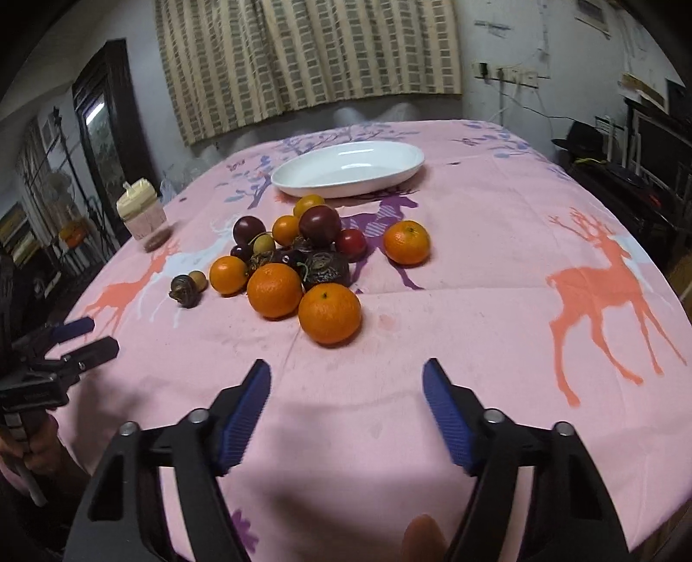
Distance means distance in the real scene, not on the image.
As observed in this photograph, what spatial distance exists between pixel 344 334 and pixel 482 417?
11.5cm

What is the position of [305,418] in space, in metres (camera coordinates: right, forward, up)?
(-0.025, 0.143, -0.073)

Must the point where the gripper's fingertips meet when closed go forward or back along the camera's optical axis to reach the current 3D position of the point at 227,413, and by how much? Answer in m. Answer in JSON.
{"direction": "back", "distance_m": 0.055}

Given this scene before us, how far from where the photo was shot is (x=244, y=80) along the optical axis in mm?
832

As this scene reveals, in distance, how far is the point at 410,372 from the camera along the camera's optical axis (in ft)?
0.516

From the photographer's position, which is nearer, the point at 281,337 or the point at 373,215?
the point at 281,337

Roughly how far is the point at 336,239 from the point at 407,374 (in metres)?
0.145

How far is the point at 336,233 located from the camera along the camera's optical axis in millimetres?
238

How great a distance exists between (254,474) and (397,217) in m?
0.286

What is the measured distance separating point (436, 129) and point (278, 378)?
73.8cm

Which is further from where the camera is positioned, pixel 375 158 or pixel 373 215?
pixel 375 158

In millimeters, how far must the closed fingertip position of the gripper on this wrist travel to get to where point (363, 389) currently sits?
34

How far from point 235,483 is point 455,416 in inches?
4.77

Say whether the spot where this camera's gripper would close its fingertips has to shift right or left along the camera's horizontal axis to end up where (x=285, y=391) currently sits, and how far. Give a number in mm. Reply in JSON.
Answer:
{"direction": "left", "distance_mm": 42}

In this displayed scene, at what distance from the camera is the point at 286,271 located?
205mm

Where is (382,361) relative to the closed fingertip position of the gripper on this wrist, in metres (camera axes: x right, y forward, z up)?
(0.021, 0.039, -0.007)

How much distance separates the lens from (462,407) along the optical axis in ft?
0.255

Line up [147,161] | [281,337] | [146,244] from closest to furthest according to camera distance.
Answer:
[281,337]
[146,244]
[147,161]

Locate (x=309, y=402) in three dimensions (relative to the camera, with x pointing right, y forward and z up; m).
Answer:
(-0.024, 0.152, -0.066)

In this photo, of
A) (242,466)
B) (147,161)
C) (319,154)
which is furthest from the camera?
(147,161)

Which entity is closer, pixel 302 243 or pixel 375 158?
pixel 302 243

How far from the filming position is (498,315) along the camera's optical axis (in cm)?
17.3

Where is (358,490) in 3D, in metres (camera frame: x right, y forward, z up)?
(0.005, 0.106, -0.097)

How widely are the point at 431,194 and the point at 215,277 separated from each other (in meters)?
0.281

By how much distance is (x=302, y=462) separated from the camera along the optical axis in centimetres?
12.1

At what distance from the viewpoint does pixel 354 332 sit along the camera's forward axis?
0.190 m

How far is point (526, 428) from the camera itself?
67 mm
